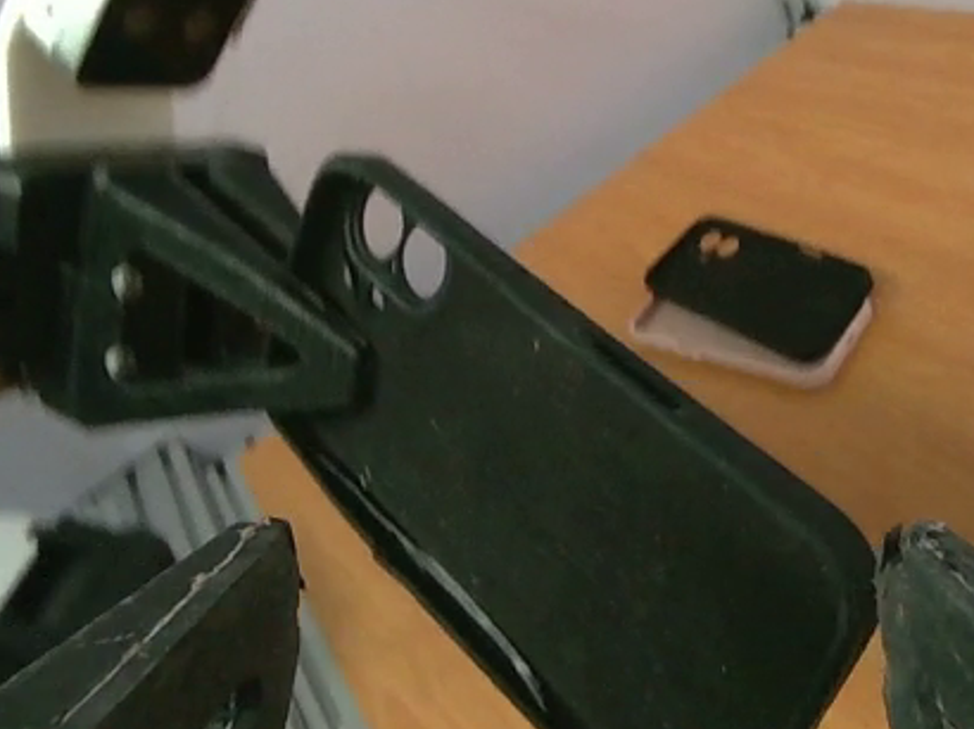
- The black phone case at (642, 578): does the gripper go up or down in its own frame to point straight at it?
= down
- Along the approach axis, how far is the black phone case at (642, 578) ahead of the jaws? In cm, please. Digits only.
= 5.0
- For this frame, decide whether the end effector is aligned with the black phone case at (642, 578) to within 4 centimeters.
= no
